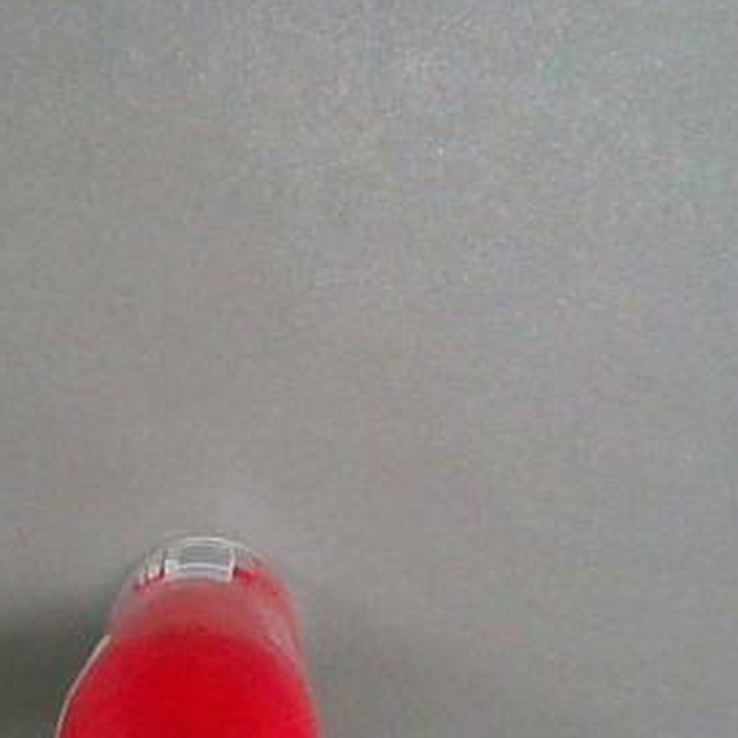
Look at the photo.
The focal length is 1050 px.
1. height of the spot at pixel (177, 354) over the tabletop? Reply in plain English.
It's 0.0 in up.
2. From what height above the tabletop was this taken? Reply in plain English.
It's 11.5 in up.
